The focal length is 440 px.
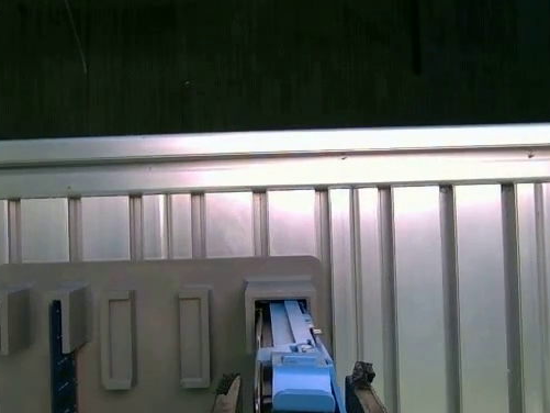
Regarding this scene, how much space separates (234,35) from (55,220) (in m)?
0.927

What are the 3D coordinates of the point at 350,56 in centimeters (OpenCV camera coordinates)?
(19.0, -37.6, 109.1)

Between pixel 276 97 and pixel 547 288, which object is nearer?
pixel 547 288

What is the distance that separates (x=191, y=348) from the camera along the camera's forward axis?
26.0 cm

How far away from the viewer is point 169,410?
0.264 m

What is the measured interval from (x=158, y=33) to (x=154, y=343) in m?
0.999

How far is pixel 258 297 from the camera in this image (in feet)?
0.781

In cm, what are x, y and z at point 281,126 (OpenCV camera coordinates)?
(1.6, -19.7, 107.6)

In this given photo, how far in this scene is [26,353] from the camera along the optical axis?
0.867 feet

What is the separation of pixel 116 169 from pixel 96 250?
0.054 meters

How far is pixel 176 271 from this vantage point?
0.874ft

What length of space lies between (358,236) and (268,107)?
0.846 meters

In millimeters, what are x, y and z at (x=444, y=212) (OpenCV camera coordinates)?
(108, 4, 280)

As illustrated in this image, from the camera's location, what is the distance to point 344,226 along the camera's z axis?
279 millimetres

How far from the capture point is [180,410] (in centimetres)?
26.4

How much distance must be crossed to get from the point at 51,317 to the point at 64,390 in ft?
0.152

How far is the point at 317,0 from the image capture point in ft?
3.600

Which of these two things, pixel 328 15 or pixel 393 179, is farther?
pixel 328 15

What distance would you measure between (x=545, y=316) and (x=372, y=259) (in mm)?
117

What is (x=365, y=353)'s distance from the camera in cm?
27.6
